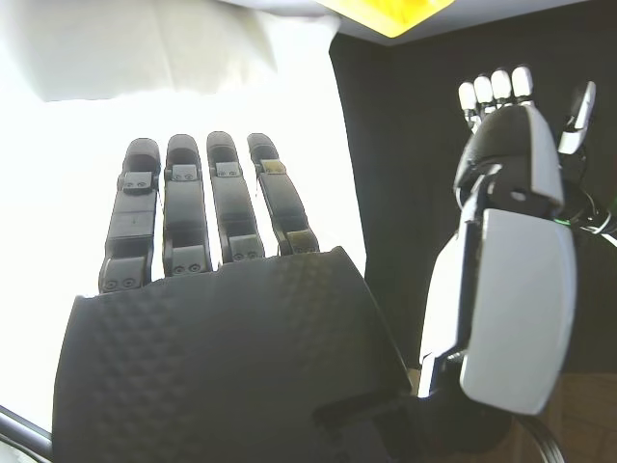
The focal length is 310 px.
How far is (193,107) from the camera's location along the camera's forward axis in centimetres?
45.3

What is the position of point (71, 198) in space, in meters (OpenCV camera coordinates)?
(-0.285, -0.060, 0.355)

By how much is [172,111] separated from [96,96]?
9.5 centimetres

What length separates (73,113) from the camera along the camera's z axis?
1.136 ft

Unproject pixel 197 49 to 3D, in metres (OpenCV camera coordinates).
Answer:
(-0.168, -0.296, 0.444)

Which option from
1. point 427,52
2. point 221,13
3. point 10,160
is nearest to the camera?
point 10,160

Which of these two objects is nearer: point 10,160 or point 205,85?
point 10,160

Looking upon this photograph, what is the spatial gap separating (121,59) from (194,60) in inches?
4.05

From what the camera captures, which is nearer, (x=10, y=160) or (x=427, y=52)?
(x=10, y=160)

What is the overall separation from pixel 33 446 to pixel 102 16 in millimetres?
486

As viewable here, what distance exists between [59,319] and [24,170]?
0.173 metres

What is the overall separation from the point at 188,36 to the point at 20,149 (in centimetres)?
27.2

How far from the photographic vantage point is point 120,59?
1.227ft

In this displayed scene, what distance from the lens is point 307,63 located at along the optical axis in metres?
0.563

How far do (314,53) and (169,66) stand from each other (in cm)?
27.1

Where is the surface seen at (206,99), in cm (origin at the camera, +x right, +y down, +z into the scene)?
(-15.9, -22.9, 46.6)

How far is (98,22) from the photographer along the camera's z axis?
0.351 m

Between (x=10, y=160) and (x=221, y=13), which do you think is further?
(x=221, y=13)

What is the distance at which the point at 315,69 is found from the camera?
0.578 m

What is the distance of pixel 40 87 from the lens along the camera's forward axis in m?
0.320

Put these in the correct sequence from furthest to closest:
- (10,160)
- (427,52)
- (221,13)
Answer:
(427,52)
(221,13)
(10,160)

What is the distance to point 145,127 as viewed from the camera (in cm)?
40.7

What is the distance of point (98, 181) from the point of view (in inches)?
14.73
